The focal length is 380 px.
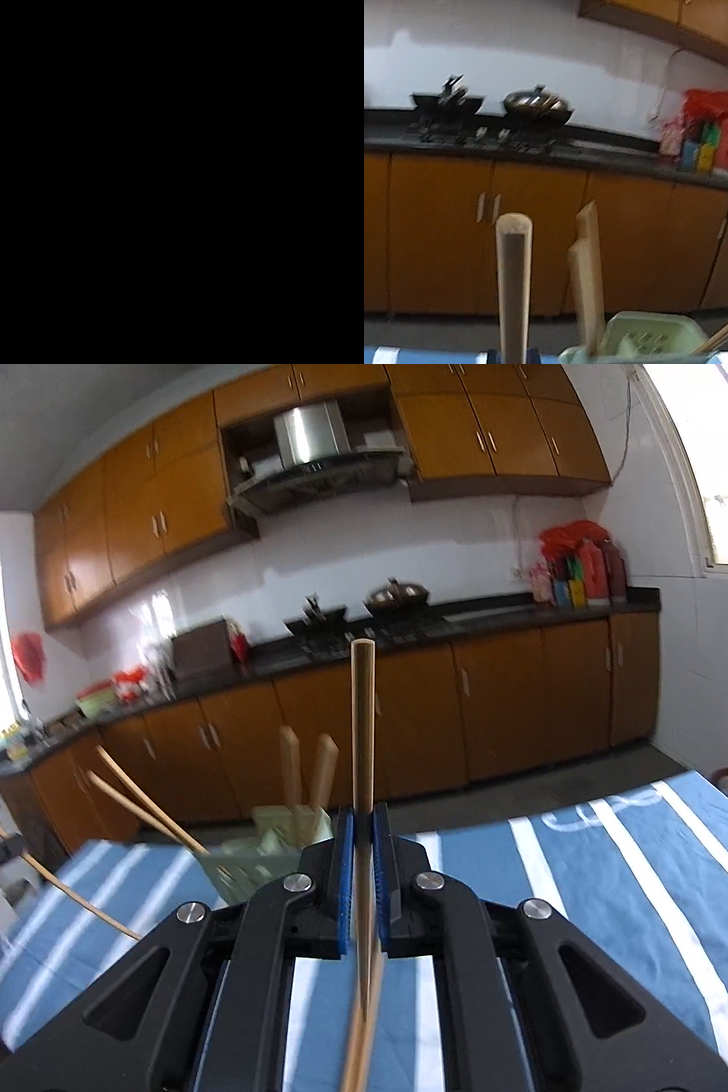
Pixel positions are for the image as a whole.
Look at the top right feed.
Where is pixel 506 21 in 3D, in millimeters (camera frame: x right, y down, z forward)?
(-180, -832, 1811)

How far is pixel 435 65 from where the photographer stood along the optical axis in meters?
1.76

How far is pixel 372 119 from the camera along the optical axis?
171.2 cm

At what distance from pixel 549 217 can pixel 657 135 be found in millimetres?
1016

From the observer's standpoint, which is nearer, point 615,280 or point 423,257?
point 423,257

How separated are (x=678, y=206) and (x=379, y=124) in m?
1.41

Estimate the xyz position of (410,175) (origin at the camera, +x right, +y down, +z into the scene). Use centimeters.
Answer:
(-48.4, -3.5, 130.3)

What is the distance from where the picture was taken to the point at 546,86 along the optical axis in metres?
1.94

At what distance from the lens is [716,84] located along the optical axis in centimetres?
219.5

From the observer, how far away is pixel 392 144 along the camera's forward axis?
1263mm

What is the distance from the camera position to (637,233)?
1.61 metres

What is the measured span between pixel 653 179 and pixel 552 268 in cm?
57.1

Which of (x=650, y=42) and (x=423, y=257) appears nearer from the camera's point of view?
(x=423, y=257)

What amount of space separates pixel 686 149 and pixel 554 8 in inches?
40.94

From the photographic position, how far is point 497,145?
1.44 metres

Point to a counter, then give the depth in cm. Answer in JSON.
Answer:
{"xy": [453, 144], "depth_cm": 135.3}

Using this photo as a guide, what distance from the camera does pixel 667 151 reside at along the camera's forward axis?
6.879 ft

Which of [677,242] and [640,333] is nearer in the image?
[640,333]

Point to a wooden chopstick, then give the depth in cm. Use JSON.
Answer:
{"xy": [513, 298], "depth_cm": 8.8}
